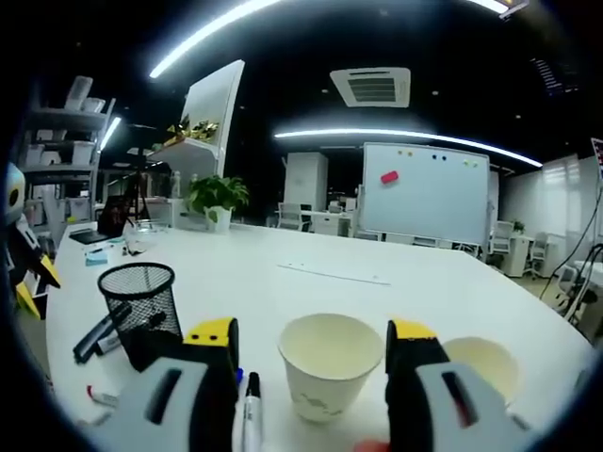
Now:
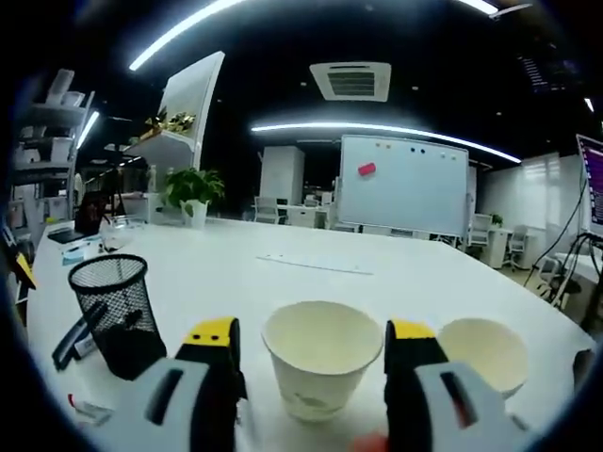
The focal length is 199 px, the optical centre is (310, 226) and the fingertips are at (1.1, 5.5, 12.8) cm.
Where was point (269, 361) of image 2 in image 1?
[283, 366]
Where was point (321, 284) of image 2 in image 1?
[340, 294]
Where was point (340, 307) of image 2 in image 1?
[351, 320]
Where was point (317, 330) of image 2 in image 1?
[327, 341]
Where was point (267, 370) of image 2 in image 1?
[280, 374]
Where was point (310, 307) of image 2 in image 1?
[324, 319]
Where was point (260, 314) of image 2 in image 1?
[279, 321]
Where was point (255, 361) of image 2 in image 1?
[271, 365]
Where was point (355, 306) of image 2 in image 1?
[365, 320]
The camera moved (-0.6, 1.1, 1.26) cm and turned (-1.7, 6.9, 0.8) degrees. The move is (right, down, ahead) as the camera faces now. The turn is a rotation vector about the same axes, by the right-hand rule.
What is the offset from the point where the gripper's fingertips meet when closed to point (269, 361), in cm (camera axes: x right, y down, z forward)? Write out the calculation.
Same point in image 1: (283, 366)
Lens distortion: too large to triangulate
Estimated depth ≈ 16.3 cm
Right of the camera ≈ -4.0 cm
Down from the camera ≈ 13.5 cm
Offset = (right, down, depth) − fingertips = (-4.0, 13.5, 16.3) − (1.1, 5.5, 12.8) = (-5.1, 8.0, 3.5) cm
Between the fingers? no
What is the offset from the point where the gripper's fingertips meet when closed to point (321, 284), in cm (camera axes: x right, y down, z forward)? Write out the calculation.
Same point in image 1: (340, 294)
Lens distortion: small
With the camera's turn undone = (340, 294) rotated by (1.7, -6.9, -0.8) degrees = (317, 287)
Parallax in x = 317 − 321 = -4 px, too small to triangulate
Estimated depth ≈ 36.7 cm
Right of the camera ≈ 2.2 cm
Down from the camera ≈ 11.1 cm
Offset = (right, down, depth) − fingertips = (2.2, 11.1, 36.7) − (1.1, 5.5, 12.8) = (1.1, 5.6, 23.9) cm
Between the fingers? no
